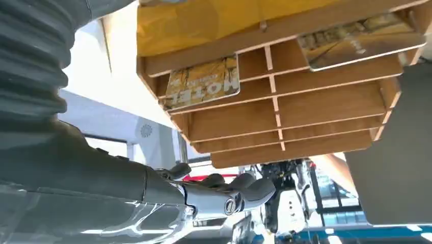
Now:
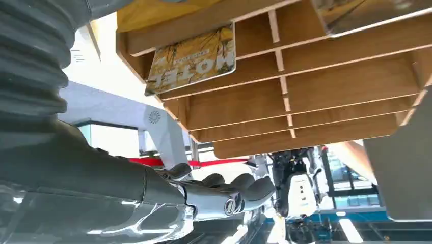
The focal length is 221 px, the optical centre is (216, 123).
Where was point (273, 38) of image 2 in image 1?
[267, 67]
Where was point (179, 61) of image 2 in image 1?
[192, 83]
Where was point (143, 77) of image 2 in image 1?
[157, 94]
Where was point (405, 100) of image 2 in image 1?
[375, 119]
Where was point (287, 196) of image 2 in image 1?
[276, 212]
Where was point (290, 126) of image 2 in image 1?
[281, 139]
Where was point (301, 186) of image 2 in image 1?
[290, 202]
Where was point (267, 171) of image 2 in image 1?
hidden
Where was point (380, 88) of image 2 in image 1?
[354, 108]
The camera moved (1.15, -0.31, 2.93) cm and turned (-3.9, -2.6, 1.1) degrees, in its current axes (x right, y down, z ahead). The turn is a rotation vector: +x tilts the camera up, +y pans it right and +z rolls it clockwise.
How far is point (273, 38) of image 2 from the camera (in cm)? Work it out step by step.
In image 1: (267, 67)
Lens distortion: small
Without the rotation = (267, 67) rotated by (3.9, 2.6, -1.1) degrees = (278, 49)
Disparity in y = 49 - 38 = 11 px
Pixels from centre = 49 - 123 = -74 px
Depth = (focal length * move down - pixels from centre * move ahead) / disparity = (221 * (-0.31) - (-74) * 2.93) / 11 = (-68.51 - (-216.82)) / 11 = 148.31 / 11 = 13.5 cm
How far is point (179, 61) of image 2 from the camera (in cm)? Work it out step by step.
In image 1: (192, 83)
Lens distortion: small
Without the rotation = (192, 83) rotated by (3.9, 2.6, -1.1) degrees = (201, 68)
Disparity in x = 201 - 179 = 22 px
Pixels from centre = 201 - 216 = -15 px
Depth = (focal length * move right - pixels from centre * move ahead) / disparity = (221 * 1.15 - (-15) * 2.93) / 22 = (254.15 - (-43.95)) / 22 = 298.1 / 22 = 13.6 cm
